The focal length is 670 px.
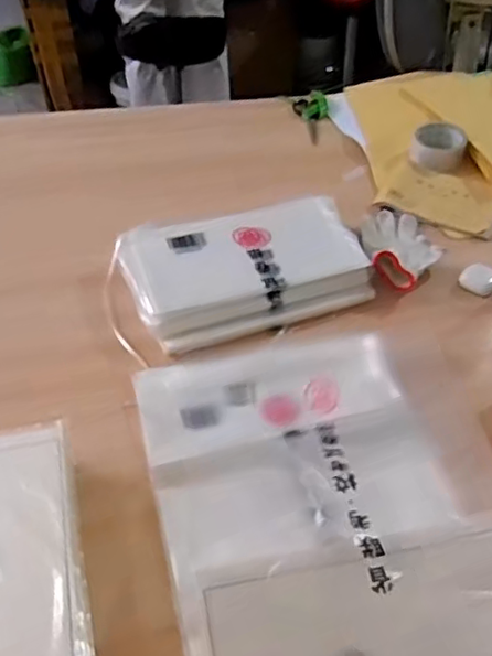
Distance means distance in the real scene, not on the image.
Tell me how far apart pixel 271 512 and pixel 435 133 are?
32.19 inches

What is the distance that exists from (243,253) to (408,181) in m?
0.356

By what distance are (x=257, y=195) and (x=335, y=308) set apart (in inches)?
14.35

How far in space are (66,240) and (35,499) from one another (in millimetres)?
637

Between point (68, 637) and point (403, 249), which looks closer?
point (68, 637)

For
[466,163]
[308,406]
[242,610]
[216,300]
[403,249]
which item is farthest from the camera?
[466,163]

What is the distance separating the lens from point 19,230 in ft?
3.738

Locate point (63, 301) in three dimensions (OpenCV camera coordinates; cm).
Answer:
(-23.5, -3.3, 90.3)

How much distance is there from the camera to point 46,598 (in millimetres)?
537

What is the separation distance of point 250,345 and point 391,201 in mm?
386

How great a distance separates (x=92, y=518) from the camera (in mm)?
663

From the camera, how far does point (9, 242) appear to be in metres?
1.128

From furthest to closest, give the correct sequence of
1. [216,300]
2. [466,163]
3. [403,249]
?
[466,163] > [403,249] > [216,300]

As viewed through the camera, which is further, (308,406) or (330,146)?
(330,146)

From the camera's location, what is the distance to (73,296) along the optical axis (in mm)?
905

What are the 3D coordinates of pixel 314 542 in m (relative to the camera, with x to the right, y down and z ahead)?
(0.057, 0.176, 0.538)

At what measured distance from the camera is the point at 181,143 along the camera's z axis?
1.291m

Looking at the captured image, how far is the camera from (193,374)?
0.776 m

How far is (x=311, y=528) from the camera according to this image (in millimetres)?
550

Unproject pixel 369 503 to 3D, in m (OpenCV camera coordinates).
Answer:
(0.107, 0.153, 0.569)

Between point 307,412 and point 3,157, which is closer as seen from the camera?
point 307,412

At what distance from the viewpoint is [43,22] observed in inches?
100.11

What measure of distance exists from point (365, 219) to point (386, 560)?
61.7 cm
